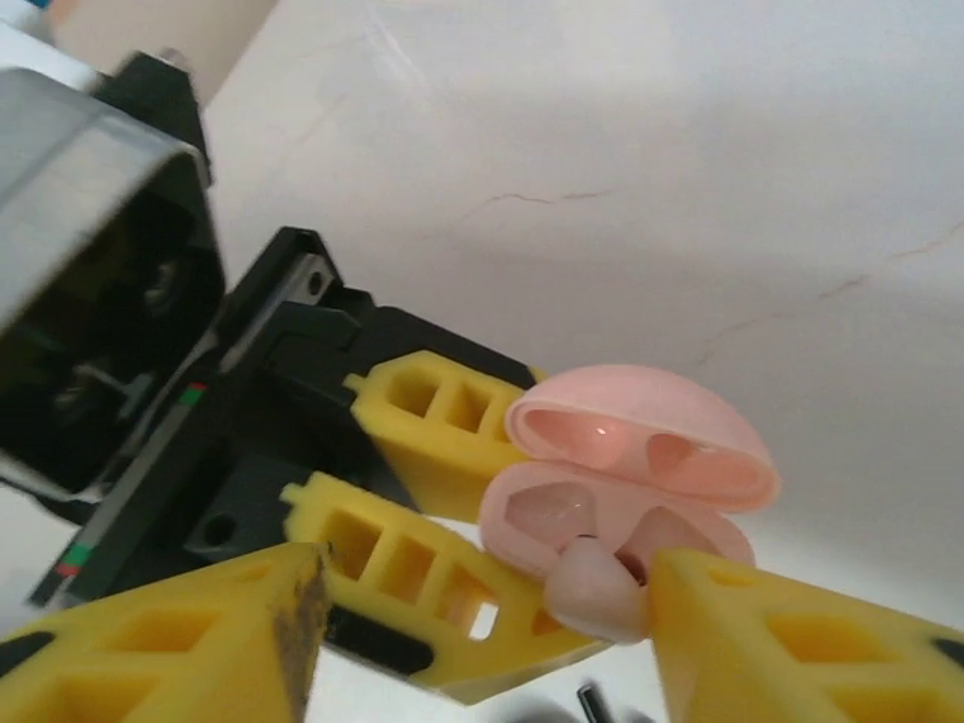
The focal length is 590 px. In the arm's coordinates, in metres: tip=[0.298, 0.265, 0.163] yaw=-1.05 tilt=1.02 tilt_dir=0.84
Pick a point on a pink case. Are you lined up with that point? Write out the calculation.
Pink case: at (643, 455)
Spot straight below the gripper: (513, 581)
Error right in the picture ≈ 0.024 m
Error up in the picture ≈ 0.020 m
Picture right, in the arm's axes = (cos(yaw), sin(yaw)) = (cos(-1.05), sin(-1.05)) = (0.498, -0.867)
Picture up, in the arm's axes = (-sin(yaw), cos(yaw)) = (0.867, 0.498)
Move = error right * picture right + error up * picture up = 0.024 * (0.498, -0.867) + 0.020 * (0.867, 0.498) = (0.029, -0.011) m
New position = tip + move = (0.298, 0.265) + (0.029, -0.011) = (0.327, 0.254) m
Distance to move = sqrt(0.029^2 + (-0.011)^2) = 0.031 m
Lined up (within 0.02 m)? 0.031 >= 0.02, so no
